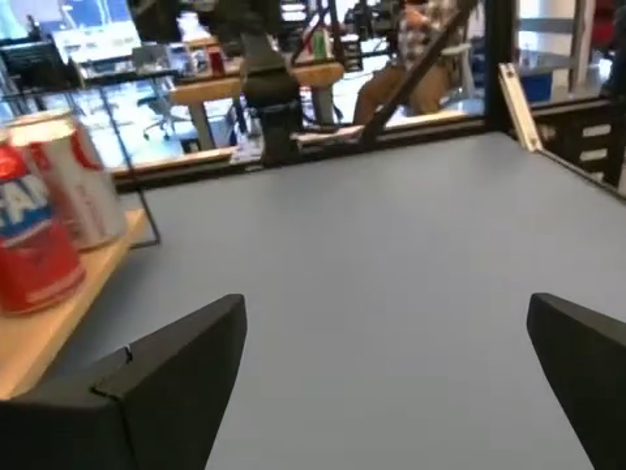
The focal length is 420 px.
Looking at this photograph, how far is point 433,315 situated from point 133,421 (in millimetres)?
288

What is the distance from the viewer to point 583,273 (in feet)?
1.092

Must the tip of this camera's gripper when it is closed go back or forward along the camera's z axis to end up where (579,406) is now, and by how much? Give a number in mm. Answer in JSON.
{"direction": "back", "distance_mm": 27}

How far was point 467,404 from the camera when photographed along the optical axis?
9.68 inches

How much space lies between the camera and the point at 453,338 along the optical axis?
297 mm

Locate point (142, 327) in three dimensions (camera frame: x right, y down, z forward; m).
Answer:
(-0.149, 0.081, 0.384)

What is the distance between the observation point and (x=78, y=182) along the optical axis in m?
0.403

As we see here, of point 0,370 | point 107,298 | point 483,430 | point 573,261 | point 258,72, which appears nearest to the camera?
point 483,430

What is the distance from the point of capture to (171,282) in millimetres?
446

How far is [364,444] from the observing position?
23.7cm

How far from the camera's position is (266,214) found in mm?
558

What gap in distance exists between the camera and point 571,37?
3260 mm

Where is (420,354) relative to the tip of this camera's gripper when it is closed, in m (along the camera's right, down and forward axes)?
(0.057, 0.064, 0.182)

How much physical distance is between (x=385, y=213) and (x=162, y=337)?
43.6 centimetres

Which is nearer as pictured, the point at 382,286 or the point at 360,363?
the point at 360,363

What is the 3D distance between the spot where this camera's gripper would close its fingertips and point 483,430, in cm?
16.9

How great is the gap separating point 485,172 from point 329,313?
0.332 metres

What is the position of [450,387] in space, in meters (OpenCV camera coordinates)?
(0.088, 0.097, 0.260)

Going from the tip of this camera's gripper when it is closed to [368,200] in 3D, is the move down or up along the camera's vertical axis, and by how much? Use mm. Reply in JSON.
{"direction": "up", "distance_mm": 64}

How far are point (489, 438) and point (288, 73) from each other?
579mm

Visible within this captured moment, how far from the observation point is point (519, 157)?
580 mm

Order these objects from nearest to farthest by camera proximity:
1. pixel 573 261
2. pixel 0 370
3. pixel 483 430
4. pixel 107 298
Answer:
pixel 483 430 < pixel 0 370 < pixel 573 261 < pixel 107 298

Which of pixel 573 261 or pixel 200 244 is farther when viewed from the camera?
pixel 200 244

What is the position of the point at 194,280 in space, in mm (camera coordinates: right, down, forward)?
(-119, 46, 442)

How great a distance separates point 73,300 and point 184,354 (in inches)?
12.72

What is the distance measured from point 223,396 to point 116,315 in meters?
0.359

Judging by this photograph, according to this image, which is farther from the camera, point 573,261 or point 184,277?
point 184,277
